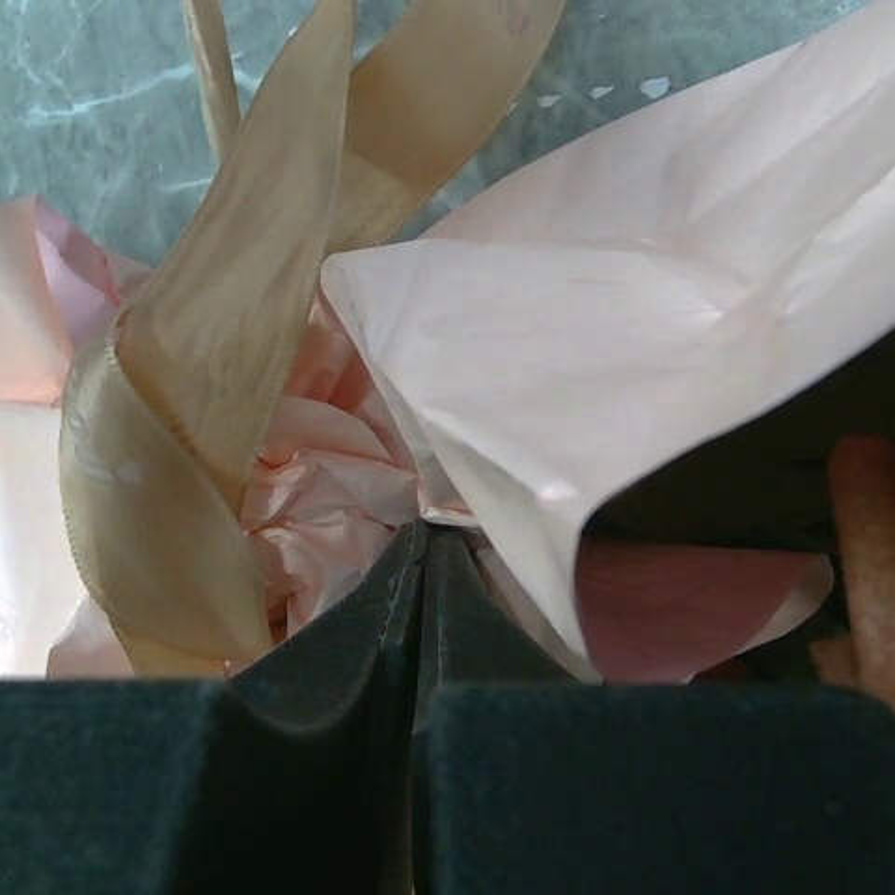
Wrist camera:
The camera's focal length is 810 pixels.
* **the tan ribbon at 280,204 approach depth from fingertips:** 0.8 inches
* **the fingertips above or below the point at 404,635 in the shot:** above
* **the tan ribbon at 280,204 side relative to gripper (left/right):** left
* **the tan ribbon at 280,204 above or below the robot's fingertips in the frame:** above
